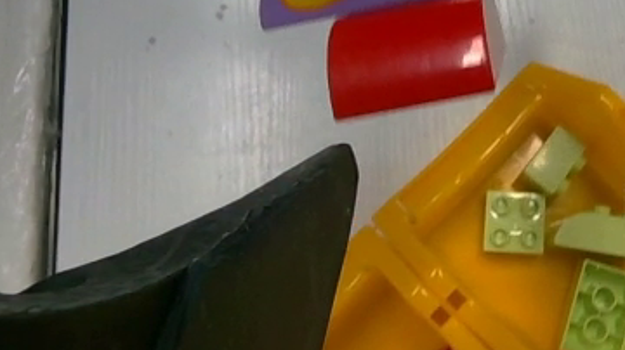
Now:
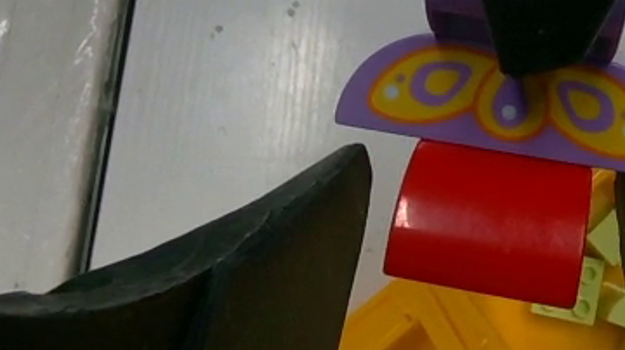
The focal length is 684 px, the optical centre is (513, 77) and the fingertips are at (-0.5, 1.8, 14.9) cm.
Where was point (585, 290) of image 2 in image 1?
[530, 222]
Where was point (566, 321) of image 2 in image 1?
[519, 254]
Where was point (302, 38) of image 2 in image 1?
[234, 37]
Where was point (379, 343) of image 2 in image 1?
[345, 294]
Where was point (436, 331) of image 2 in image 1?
[399, 279]
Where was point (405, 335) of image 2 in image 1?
[370, 286]
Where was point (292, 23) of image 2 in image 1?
[222, 25]
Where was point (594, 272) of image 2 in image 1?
[537, 205]
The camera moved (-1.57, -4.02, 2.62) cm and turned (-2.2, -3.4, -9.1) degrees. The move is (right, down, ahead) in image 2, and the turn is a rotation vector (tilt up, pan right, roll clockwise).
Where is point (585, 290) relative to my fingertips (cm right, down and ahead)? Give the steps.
Match in image 1: (530, 222)
Lens distortion: small
Corrected for the turn = (530, 222) rotated by (2.2, 3.4, 9.1) degrees = (549, 199)
Disparity in y = 199 - 290 = -91 px
Pixels from centre = 199 - 77 = 122 px
Depth = (focal length * move down - pixels from centre * move ahead) / disparity = (684 * (-4.02) - 122 * 2.62) / (-91) = (-2749.68 - 319.64) / (-91) = -3069.32 / (-91) = 33.7 cm
Right of the camera = (x - centre x) * depth / focal length = (585 - 513) * 33.7 / 684 = 3.5 cm
Down from the camera = (y - centre y) * depth / focal length = (290 - 77) * 33.7 / 684 = 10.5 cm
From the fingertips = (right, down, depth) - fingertips = (3.5, 10.5, 33.7) - (-0.5, 1.8, 14.9) = (4.0, 8.7, 18.8) cm
Would the fingertips close on that exact spot? no
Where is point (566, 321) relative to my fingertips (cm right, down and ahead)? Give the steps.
Match in image 1: (519, 254)
Lens distortion: small
Corrected for the turn = (519, 254) rotated by (2.2, 3.4, 9.1) degrees = (533, 228)
Disparity in y = 228 - 321 = -93 px
Pixels from centre = 228 - 77 = 151 px
Depth = (focal length * move down - pixels from centre * move ahead) / disparity = (684 * (-4.02) - 151 * 2.62) / (-93) = (-2749.68 - 395.62) / (-93) = -3145.3 / (-93) = 33.8 cm
Right of the camera = (x - centre x) * depth / focal length = (566 - 513) * 33.8 / 684 = 2.6 cm
Down from the camera = (y - centre y) * depth / focal length = (321 - 77) * 33.8 / 684 = 12.1 cm
From the fingertips = (right, down, depth) - fingertips = (2.6, 12.1, 33.8) - (-0.5, 1.8, 14.9) = (3.1, 10.3, 18.9) cm
Would the fingertips close on that exact spot? no
